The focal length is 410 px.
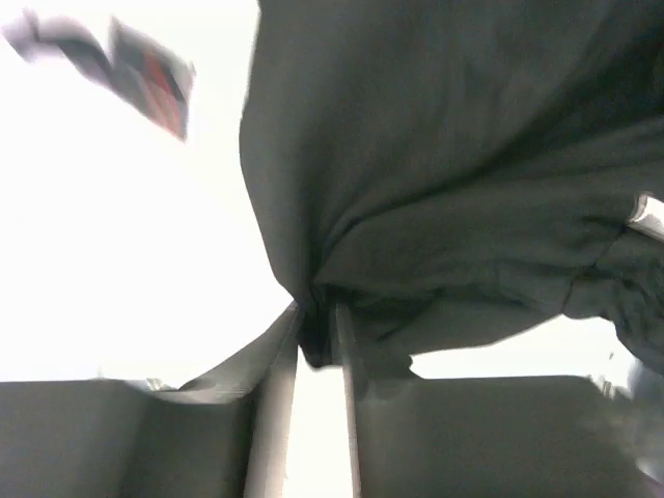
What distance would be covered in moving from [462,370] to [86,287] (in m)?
0.373

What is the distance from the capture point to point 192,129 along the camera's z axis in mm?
382

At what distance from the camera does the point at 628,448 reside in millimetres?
30

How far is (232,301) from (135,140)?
0.656 ft

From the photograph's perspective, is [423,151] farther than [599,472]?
Yes

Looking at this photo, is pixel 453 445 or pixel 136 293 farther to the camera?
pixel 136 293

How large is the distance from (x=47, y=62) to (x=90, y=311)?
0.285 metres

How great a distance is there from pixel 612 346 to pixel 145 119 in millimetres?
447

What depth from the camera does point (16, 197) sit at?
42.7 cm

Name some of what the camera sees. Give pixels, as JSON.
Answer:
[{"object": "trousers", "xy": [446, 156]}]

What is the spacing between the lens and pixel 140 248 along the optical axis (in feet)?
1.398

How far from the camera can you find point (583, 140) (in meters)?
0.198

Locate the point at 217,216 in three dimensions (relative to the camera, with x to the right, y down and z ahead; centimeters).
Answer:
(-11.8, -3.6, 41.5)

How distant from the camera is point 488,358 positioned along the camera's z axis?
0.311 m

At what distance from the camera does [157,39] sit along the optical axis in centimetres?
35.8

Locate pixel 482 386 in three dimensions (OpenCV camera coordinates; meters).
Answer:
(0.012, 0.011, 0.033)

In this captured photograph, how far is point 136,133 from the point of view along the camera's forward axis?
16.78 inches

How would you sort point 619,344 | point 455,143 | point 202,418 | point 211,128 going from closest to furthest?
1. point 202,418
2. point 455,143
3. point 619,344
4. point 211,128
